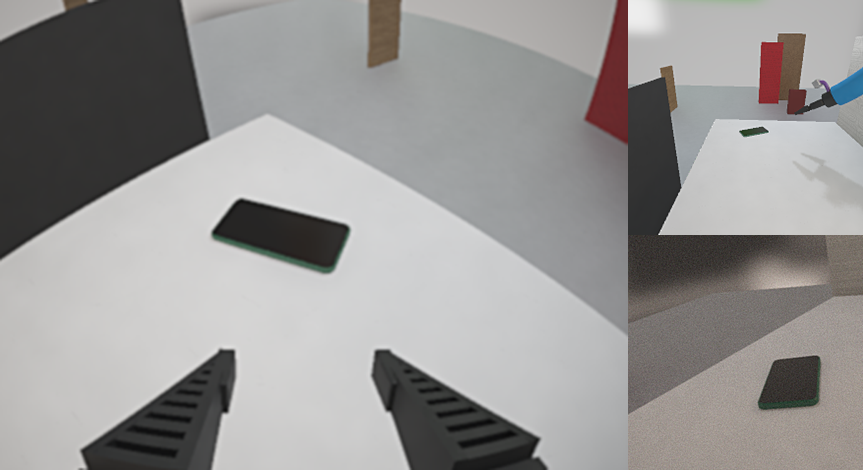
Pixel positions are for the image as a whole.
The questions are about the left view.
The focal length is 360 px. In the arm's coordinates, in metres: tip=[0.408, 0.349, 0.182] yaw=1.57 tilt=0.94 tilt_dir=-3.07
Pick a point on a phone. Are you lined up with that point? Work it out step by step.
Phone: at (283, 235)
Where the gripper would land, going straight down: (308, 441)
Offset right in the picture ≈ -0.021 m
Offset up in the picture ≈ 0.207 m
Picture right, in the arm's axes = (cos(yaw), sin(yaw)) = (cos(1.57), sin(1.57)) = (0.001, 1.000)
Picture up, in the arm's axes = (-sin(yaw), cos(yaw)) = (-1.000, 0.001)
Move = offset right · picture right + offset up · picture up = -0.021 · (0.001, 1.000) + 0.207 · (-1.000, 0.001) = (-0.207, -0.021) m
Goal = tip + move = (0.408, 0.349) + (-0.207, -0.021) = (0.201, 0.328) m
Length of the move = √((-0.207)² + (-0.021)²) = 0.208 m
Lined up (within 0.02 m)? 0.208 ≥ 0.02, so no
